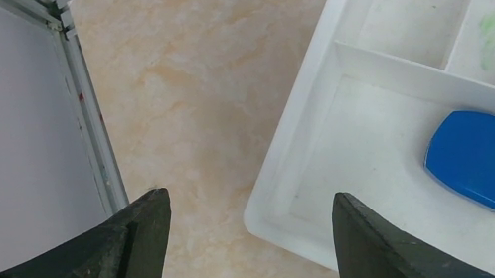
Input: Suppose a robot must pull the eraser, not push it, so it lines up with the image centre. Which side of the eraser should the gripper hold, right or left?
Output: left
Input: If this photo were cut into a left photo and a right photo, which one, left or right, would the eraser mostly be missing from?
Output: left
